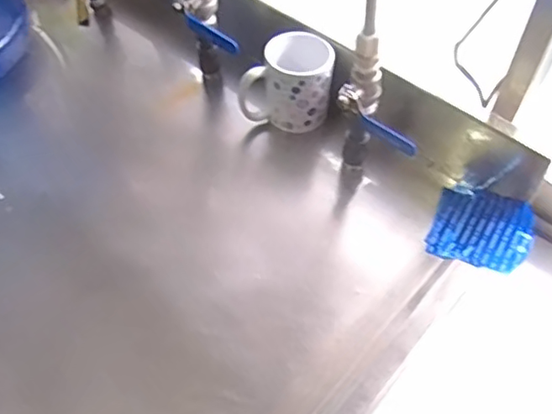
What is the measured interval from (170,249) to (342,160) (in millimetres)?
243

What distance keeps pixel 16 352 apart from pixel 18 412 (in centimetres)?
5.9

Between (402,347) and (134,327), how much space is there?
0.890 ft

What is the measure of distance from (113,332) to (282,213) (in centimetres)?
22.9

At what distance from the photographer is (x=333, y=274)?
63.9cm

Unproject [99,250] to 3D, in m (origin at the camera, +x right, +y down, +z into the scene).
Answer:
(-0.192, 0.048, 0.641)

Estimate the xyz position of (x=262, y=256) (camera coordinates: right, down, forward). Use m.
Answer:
(-0.015, 0.055, 0.644)

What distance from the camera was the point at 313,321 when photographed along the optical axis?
0.60 meters

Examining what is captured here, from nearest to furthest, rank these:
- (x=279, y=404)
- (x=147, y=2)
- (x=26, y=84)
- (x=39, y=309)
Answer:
(x=279, y=404), (x=39, y=309), (x=26, y=84), (x=147, y=2)

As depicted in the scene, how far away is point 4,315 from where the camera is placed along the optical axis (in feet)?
1.98

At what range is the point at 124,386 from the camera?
568 millimetres

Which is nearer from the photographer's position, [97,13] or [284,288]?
[284,288]

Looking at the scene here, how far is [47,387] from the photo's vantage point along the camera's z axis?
0.57m

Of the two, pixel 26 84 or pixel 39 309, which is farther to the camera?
pixel 26 84

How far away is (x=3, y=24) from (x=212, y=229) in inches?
15.45

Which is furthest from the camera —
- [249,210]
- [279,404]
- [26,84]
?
[26,84]

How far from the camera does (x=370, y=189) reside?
92.4cm

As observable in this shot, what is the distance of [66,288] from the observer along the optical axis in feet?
2.01

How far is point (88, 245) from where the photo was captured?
0.65 metres

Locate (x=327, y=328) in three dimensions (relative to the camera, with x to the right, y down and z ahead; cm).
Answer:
(5.2, 12.4, 59.5)

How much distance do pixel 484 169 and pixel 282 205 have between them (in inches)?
9.39

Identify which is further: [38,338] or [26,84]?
[26,84]

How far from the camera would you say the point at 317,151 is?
0.81m
